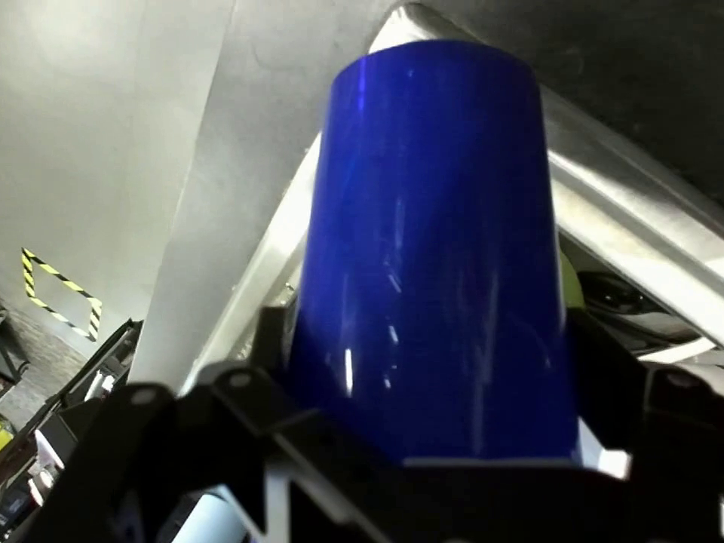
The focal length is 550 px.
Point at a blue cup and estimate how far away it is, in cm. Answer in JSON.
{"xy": [433, 227], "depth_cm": 12.2}
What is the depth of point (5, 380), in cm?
315.4
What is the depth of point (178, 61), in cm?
133.7
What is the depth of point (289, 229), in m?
0.30
